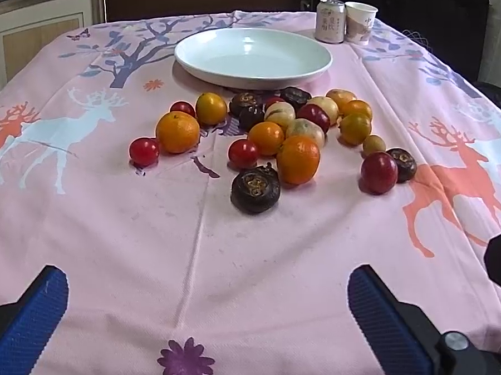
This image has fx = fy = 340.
How far should the jaws open to grab the large orange at (300,153)? A rough figure will do. Reply in plain English. Answer: Maybe 4 centimeters.
how far the paper cup at (358,22) from the large orange at (300,153)
A rough figure will do. Reply in plain English. Answer: approx 49 centimeters
Measure the white plate at (226,58) to the red tomato at (145,148), straight line. A rough figure will do. Reply in plain English. Answer: Roughly 30 centimeters.
